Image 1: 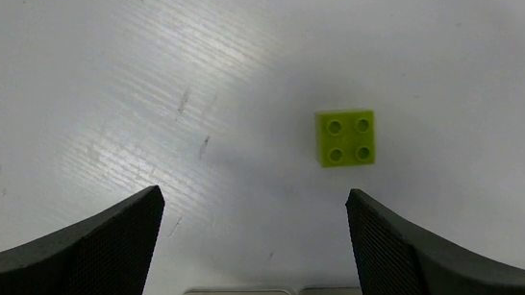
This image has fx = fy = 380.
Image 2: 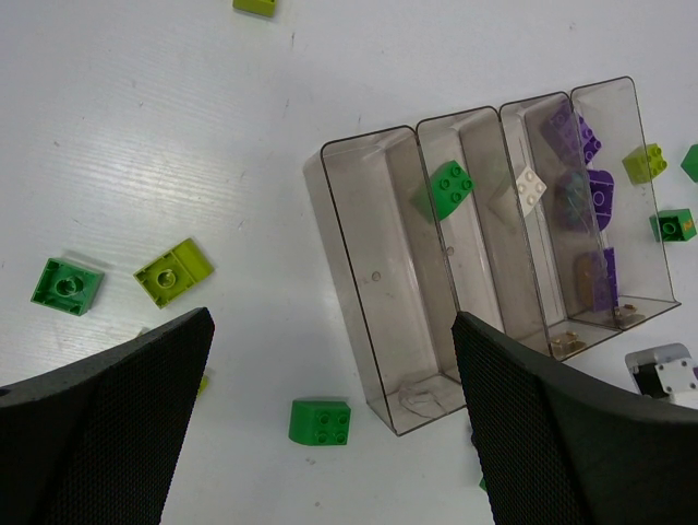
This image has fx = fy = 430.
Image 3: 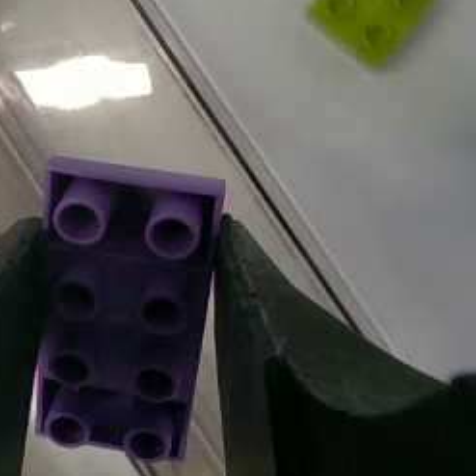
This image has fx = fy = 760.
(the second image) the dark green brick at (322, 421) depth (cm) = 35.2
